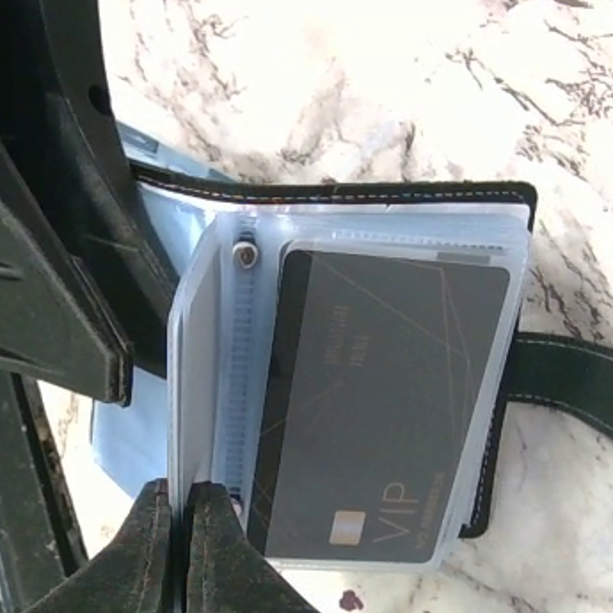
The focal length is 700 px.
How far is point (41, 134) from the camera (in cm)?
18.0
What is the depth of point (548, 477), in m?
0.202
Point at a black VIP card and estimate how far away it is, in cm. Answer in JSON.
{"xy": [382, 340], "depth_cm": 15.9}
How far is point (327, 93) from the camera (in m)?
0.267
